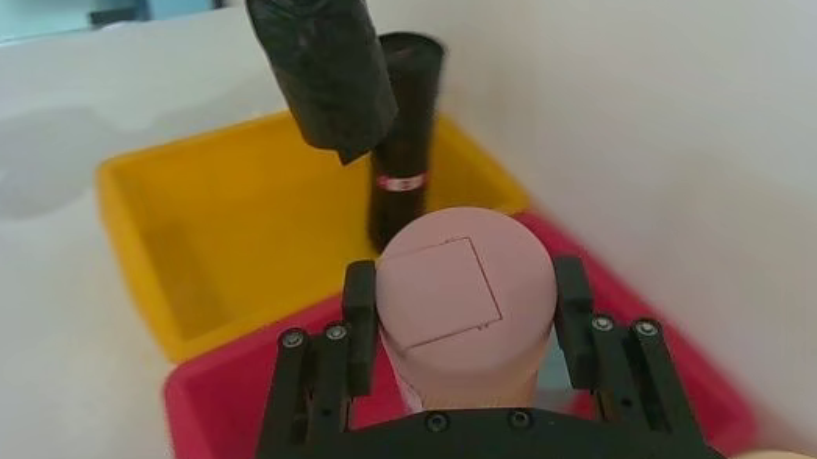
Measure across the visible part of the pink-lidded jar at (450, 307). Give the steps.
Actual size ≈ 4.6 cm
Endpoints: (379, 310), (555, 305)
Apparent size = √((555 − 379)² + (310 − 305)²) = 176 px
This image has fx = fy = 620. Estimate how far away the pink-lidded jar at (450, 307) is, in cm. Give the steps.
Distance from the camera = focal length × actual size / apparent size = 620 × 4.6 / 176 = 16.2 cm
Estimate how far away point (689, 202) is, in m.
0.314
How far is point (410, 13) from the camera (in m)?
0.476
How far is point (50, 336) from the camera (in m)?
0.374
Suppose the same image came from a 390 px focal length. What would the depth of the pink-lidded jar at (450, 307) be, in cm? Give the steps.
Distance from the camera = focal length × actual size / apparent size = 390 × 4.6 / 176 = 10.2 cm
